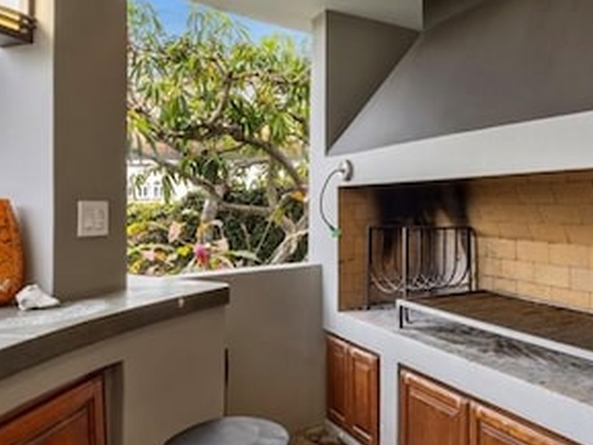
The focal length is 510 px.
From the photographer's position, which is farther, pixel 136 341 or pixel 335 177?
pixel 335 177

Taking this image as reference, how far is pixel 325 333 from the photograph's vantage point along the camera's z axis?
318 centimetres

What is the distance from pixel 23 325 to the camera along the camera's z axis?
1455mm

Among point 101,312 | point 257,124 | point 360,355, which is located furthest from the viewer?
point 257,124

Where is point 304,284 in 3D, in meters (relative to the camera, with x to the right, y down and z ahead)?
(0.09, 0.37, 3.18)

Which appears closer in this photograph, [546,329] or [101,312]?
[101,312]

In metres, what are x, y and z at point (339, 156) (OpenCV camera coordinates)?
(0.28, -0.39, 2.98)

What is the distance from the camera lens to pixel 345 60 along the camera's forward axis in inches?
131

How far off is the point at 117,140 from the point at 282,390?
1765mm

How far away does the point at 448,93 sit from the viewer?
2220 mm

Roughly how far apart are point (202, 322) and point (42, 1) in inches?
47.6

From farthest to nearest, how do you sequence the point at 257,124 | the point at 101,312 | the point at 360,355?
1. the point at 257,124
2. the point at 360,355
3. the point at 101,312

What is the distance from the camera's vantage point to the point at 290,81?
4066mm

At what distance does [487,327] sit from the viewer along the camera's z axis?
2.03m

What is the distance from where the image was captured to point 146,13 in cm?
378

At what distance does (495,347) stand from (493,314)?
0.19 metres

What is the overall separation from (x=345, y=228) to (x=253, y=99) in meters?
1.47

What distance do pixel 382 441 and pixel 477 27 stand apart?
2.08 m

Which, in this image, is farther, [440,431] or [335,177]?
[335,177]

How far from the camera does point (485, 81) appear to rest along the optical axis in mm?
2032

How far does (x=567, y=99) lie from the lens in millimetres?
1612

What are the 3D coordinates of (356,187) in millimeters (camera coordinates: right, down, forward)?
(391, -217, 3097)

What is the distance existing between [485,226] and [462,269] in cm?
31
